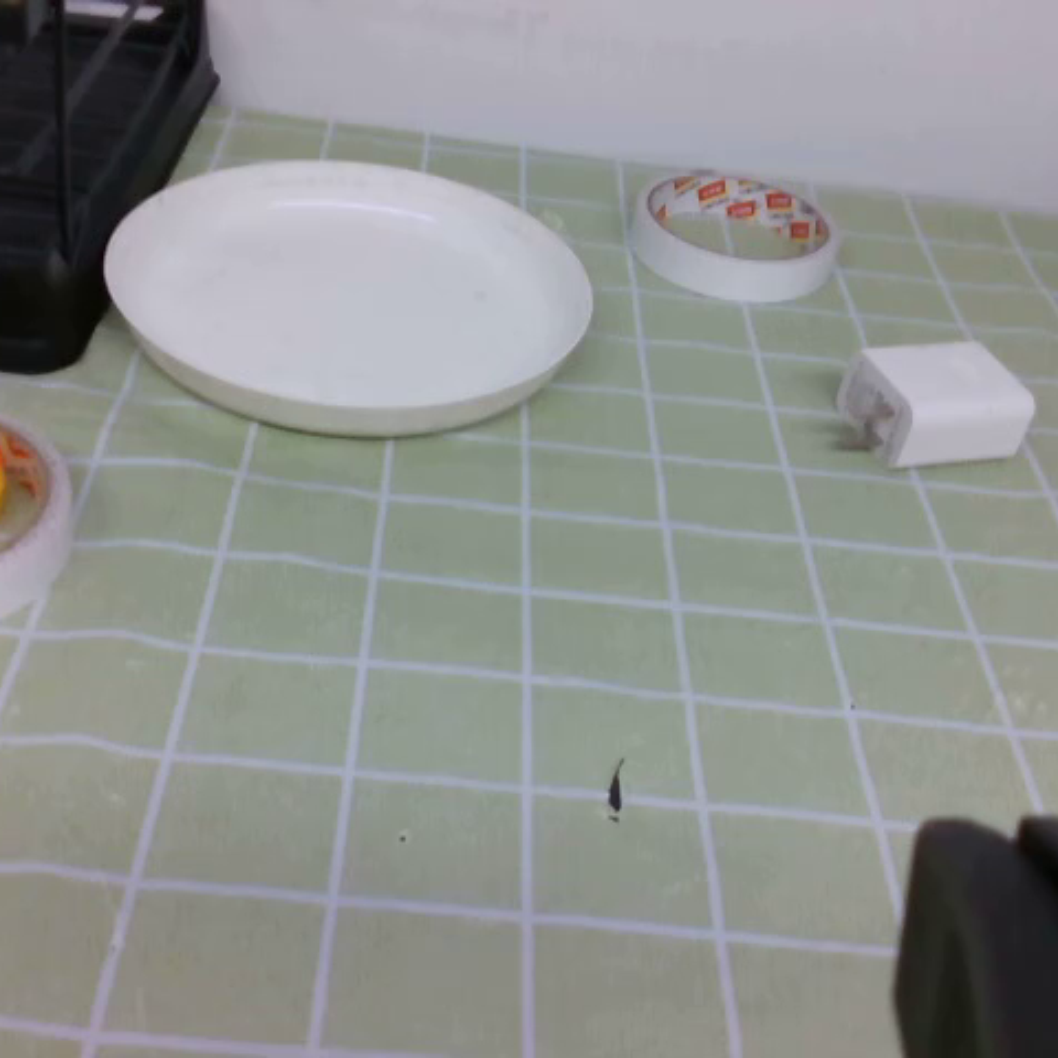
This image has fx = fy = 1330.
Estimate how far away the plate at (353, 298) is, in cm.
50.8
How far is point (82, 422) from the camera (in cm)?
45.6
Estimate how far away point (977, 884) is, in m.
0.101
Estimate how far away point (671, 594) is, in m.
0.428
